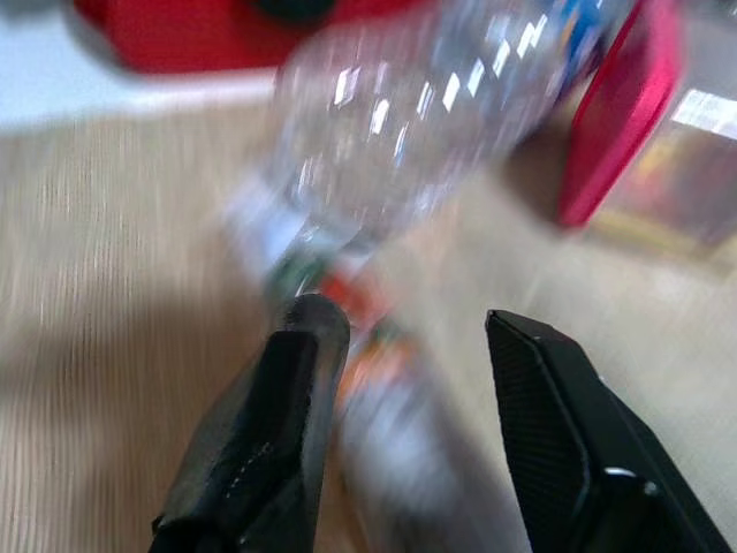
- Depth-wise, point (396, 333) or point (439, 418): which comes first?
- point (439, 418)
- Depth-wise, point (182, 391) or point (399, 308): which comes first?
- point (182, 391)
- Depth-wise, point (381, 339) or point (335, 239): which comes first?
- point (381, 339)
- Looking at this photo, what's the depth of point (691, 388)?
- 14.2 centimetres
